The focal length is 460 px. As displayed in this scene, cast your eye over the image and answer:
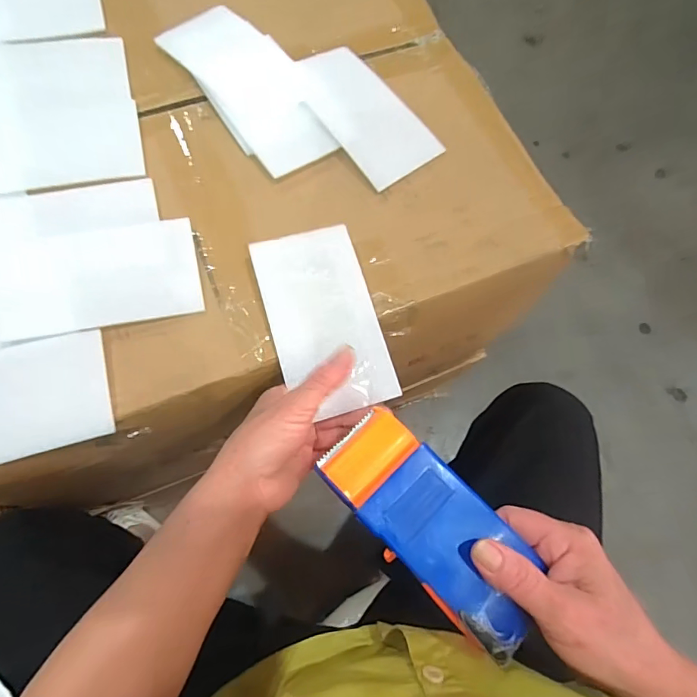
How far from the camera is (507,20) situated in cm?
136.4

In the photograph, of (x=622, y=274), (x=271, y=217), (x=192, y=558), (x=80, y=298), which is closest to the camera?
(x=192, y=558)

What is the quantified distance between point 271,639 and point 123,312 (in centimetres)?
32.1

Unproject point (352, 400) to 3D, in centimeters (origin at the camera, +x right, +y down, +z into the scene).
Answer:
(0.3, 3.8, 33.6)

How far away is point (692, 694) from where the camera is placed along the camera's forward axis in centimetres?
23.6

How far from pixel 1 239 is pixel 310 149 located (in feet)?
0.841

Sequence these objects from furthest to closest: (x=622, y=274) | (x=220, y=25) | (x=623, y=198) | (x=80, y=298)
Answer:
(x=623, y=198), (x=622, y=274), (x=220, y=25), (x=80, y=298)

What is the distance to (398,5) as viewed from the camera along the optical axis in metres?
0.485

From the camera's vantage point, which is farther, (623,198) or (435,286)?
(623,198)

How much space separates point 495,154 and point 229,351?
295 mm

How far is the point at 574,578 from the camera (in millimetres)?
248

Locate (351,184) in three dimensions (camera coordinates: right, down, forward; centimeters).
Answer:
(0.2, -14.2, 40.1)

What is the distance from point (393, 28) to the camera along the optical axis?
47.6cm

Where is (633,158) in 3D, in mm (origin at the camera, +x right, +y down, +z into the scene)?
(671, -448, 1111)

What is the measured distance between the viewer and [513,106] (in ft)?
3.798

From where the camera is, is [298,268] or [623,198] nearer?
[298,268]

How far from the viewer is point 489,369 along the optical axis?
1038 millimetres

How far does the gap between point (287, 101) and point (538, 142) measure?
938 millimetres

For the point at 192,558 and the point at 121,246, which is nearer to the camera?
the point at 192,558

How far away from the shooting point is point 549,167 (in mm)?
1160

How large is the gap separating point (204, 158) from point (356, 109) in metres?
0.140

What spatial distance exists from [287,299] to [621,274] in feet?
2.994

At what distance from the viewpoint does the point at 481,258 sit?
381mm
